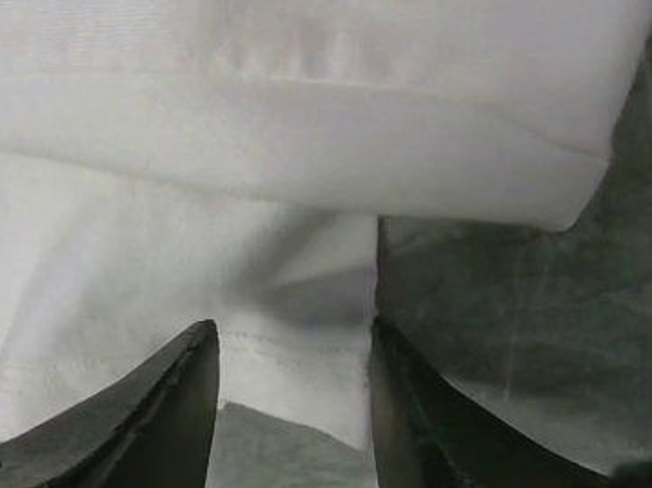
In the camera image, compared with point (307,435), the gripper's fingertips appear higher.
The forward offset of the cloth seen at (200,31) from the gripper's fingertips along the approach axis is 1.9 centimetres.
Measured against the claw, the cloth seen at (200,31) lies left.
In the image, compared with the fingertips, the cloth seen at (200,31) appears higher.
